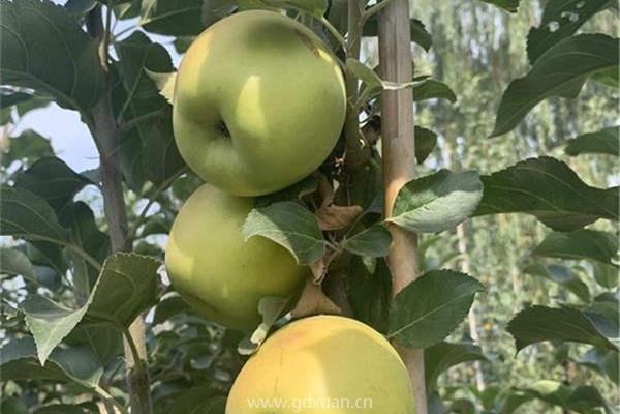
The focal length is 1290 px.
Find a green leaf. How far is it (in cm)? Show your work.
Location: (144, 113)
Edge pixels: (137, 32), (154, 183)
Size in pixels = √((154 − 137)² + (183 − 32)²) = 152 px
Physical size ≈ 8.9 cm
Distance = focal length × physical size / size in pixels = 1290 × 8.9 / 152 = 75.5 cm
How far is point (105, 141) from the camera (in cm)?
72.0
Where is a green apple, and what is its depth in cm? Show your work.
Location: (257, 104)
Edge pixels: (230, 193), (284, 17)
Size in pixels = √((284 − 230)² + (193 − 17)²) = 184 px
Physical size ≈ 8.0 cm
Distance = focal length × physical size / size in pixels = 1290 × 8.0 / 184 = 56.1 cm
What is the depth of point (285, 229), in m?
0.57
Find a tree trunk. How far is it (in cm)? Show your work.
Location: (118, 216)
Edge pixels: (93, 11), (143, 412)
Size in pixels = √((143 − 93)² + (412 − 11)²) = 404 px
Physical size ≈ 22.2 cm
Distance = focal length × physical size / size in pixels = 1290 × 22.2 / 404 = 70.9 cm
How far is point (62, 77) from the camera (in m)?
0.70
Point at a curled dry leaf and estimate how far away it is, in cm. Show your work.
Location: (314, 302)
Edge pixels: (298, 301), (341, 309)
Size in pixels = √((341 − 298)² + (309 − 301)²) = 44 px
Physical size ≈ 2.0 cm
Distance = focal length × physical size / size in pixels = 1290 × 2.0 / 44 = 58.6 cm
